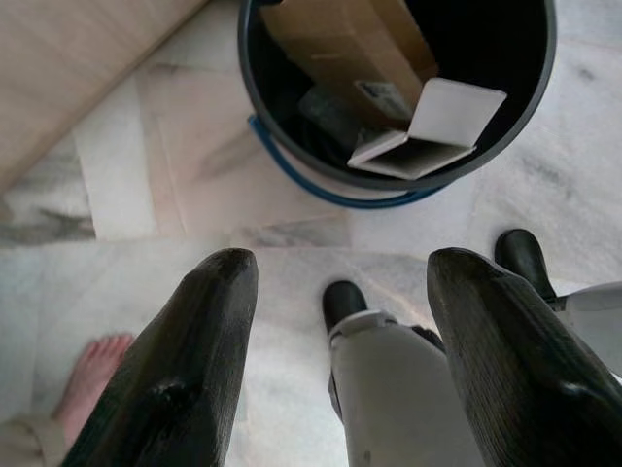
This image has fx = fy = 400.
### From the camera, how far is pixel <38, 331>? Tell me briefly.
About 667mm.

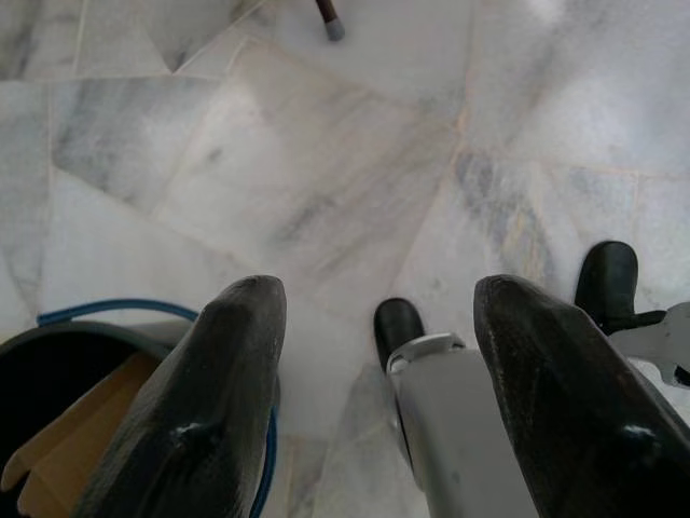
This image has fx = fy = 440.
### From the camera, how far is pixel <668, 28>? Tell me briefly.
About 614mm.

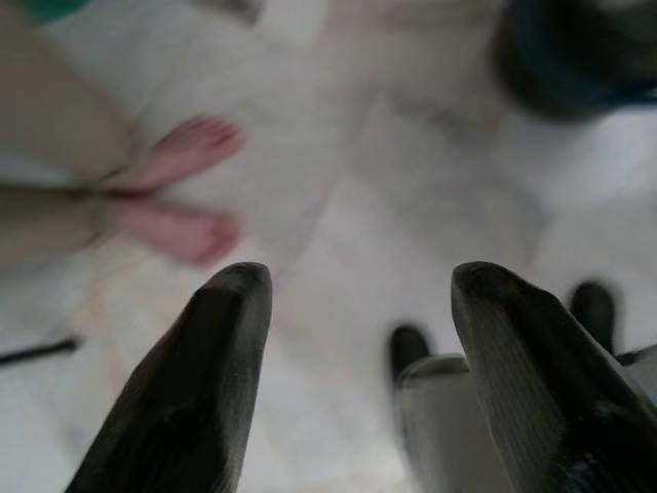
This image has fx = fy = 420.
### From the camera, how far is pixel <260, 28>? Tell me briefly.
About 743mm.

